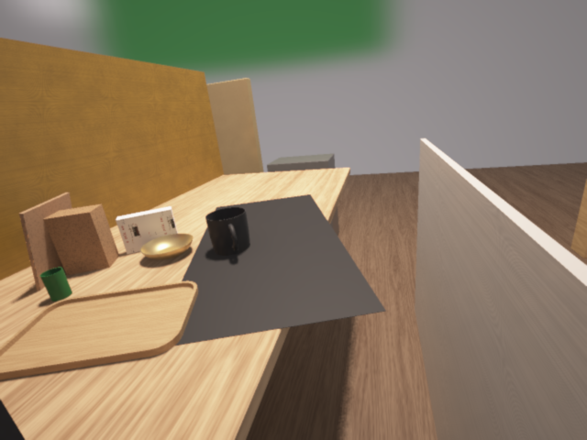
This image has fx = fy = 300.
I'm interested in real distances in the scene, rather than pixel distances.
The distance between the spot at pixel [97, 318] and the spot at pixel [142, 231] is 29 centimetres.
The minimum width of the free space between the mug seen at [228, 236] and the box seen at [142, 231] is 12 centimetres.
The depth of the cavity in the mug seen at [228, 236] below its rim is 8 centimetres.
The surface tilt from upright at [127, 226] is 0 degrees.
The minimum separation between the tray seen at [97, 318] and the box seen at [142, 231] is 20 centimetres.
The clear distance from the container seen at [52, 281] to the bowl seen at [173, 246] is 14 centimetres.
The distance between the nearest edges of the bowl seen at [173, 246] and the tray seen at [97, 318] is 11 centimetres.
